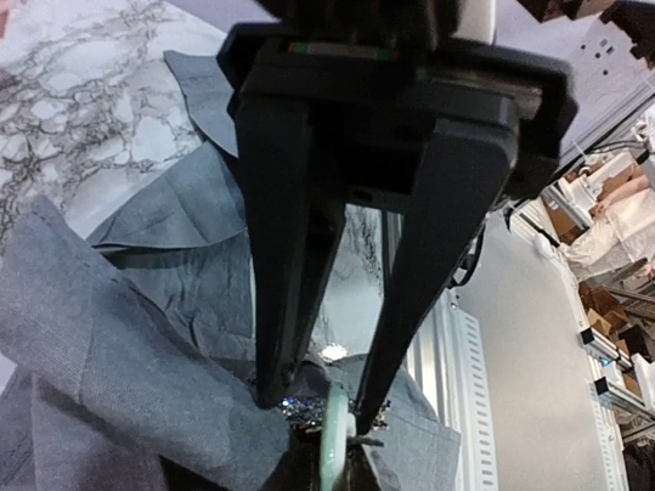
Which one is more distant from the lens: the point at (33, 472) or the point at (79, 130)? point at (79, 130)
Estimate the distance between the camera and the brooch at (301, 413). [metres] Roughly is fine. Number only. 0.12
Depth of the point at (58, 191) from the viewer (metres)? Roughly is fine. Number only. 0.24
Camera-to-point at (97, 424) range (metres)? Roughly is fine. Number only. 0.16
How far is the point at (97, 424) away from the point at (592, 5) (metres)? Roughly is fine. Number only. 0.31
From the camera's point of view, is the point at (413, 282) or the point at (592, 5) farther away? point at (592, 5)
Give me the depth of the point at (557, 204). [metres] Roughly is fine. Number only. 1.18
